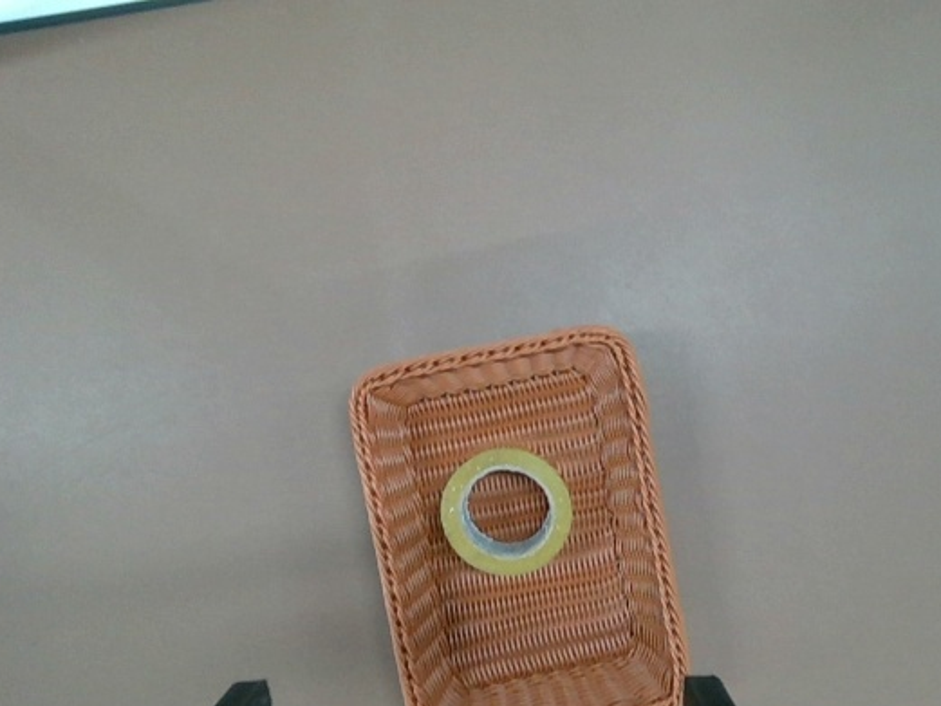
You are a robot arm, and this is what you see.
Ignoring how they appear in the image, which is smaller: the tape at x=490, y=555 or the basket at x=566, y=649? tape
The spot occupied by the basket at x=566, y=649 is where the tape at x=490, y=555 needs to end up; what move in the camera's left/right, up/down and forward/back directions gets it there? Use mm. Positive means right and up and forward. (+69, -96, +42)
